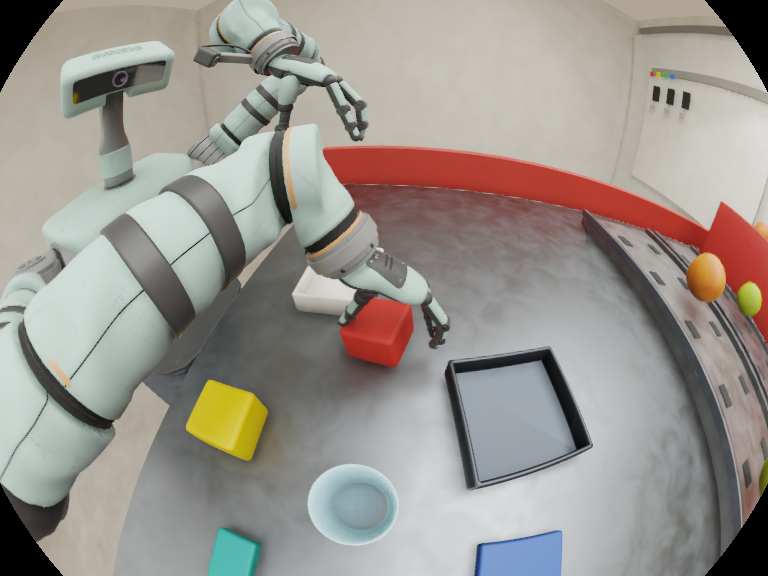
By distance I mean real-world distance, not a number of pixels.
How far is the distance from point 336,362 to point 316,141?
0.259 meters

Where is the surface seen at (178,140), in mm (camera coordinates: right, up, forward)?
(-2714, 1948, 2272)

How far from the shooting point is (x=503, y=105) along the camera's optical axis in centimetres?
226.5

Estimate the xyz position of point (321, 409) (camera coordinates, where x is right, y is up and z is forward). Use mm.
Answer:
(-72, -140, 271)

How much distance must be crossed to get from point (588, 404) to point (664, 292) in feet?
1.406

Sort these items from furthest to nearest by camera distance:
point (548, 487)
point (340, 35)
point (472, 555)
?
1. point (340, 35)
2. point (548, 487)
3. point (472, 555)

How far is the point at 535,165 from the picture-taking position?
69.5 cm

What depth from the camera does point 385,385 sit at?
0.296 m

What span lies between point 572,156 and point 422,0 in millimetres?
2631

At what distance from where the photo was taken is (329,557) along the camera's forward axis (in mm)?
144

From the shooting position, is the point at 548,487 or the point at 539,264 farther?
the point at 539,264

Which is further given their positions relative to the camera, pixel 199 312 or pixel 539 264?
pixel 539 264

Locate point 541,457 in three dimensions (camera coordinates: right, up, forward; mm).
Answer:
(173, -186, 206)

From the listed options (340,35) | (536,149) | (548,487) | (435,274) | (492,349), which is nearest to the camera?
(548,487)

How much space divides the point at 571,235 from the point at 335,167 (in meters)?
0.775

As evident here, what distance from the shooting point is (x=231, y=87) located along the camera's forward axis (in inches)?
92.31

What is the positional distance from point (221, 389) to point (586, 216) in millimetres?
947

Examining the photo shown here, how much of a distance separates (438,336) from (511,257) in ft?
1.076

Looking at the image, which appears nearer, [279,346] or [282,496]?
[282,496]

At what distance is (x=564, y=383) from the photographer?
0.250m

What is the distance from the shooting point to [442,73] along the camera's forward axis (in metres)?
2.152

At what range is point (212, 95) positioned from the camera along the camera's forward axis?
2.395 meters

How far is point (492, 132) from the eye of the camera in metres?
2.515
